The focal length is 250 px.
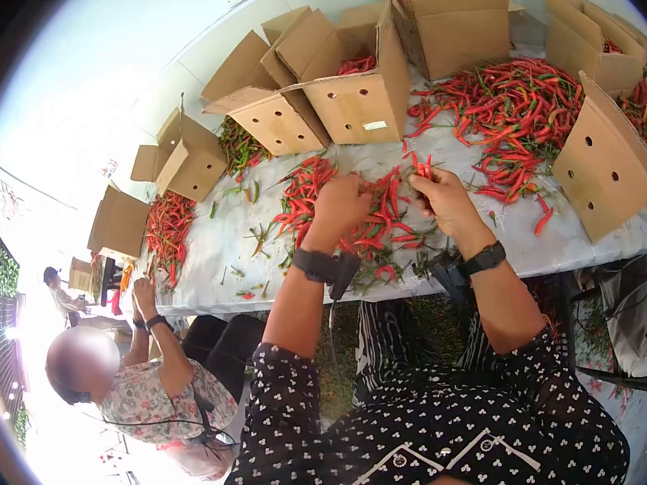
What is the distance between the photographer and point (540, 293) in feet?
2.116

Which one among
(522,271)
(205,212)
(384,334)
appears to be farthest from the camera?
(205,212)

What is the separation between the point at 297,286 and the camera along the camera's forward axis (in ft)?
1.007

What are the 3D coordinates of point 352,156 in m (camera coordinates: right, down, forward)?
(0.057, -0.177, 0.489)

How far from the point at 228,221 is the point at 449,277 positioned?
0.512 metres

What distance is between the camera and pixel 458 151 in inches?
15.45

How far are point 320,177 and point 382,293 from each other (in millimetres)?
253

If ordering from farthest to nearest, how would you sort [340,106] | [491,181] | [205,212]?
1. [205,212]
2. [340,106]
3. [491,181]

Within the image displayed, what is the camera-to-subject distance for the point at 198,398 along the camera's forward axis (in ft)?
2.017

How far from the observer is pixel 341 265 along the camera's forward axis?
35.2 cm

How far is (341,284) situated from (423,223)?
16.5 cm

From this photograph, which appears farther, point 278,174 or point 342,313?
point 342,313

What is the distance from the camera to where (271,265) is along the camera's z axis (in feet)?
1.576

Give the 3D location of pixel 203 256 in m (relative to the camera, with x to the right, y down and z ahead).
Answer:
(-0.317, 0.034, 0.598)

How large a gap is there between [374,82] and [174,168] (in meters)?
0.485

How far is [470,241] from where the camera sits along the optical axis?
0.892 ft

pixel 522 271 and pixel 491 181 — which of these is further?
pixel 491 181

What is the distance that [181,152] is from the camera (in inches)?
20.29

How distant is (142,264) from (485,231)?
1080mm

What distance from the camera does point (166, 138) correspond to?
2.246ft

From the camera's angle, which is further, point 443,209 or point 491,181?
point 491,181

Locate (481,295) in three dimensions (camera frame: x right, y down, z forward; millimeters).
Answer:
(205, 67, 272)

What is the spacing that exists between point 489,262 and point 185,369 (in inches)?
28.61
